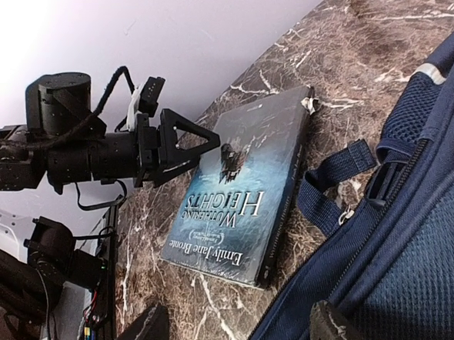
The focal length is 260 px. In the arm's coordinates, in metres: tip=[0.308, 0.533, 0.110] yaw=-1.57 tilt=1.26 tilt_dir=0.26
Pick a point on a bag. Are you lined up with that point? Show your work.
Bag: at (404, 269)
Where the gripper would land if it went straight down: (328, 333)
Offset right in the picture ≈ 0.062 m
Offset up in the picture ≈ 0.003 m
Picture right, in the arm's axes = (cos(yaw), sin(yaw)) = (cos(-1.57), sin(-1.57)) = (0.001, -1.000)
Picture up, in the arm's axes = (-sin(yaw), cos(yaw)) = (1.000, 0.001)
Move = offset right × picture right + offset up × picture up = 0.062 × (0.001, -1.000) + 0.003 × (1.000, 0.001) = (0.003, -0.062) m
Goal = tip + move = (0.308, 0.533) + (0.003, -0.062) = (0.311, 0.471) m
Length of the move = √(0.003² + (-0.062)²) = 0.062 m
Lined up (within 0.02 m)? 0.062 ≥ 0.02, so no
